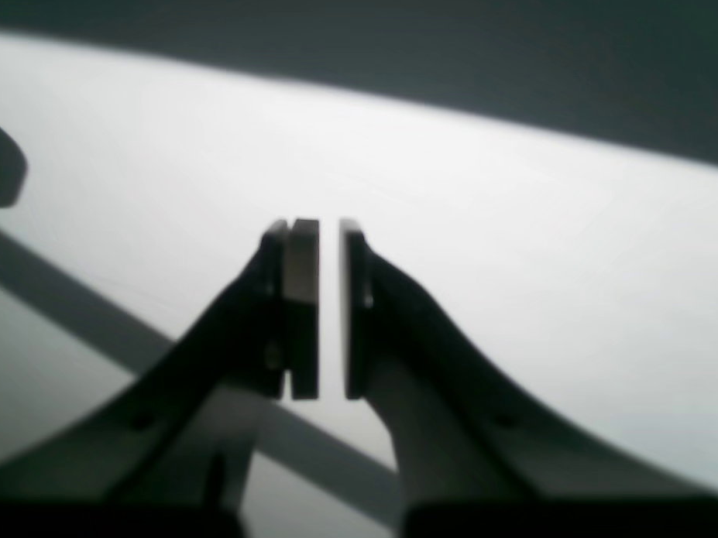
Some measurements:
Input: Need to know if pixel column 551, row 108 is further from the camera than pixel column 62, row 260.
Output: Yes
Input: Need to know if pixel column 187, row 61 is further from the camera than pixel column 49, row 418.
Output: Yes
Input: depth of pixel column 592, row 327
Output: 0.217 meters
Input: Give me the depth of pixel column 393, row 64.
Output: 0.243 meters
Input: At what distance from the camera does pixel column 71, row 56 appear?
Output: 0.224 meters
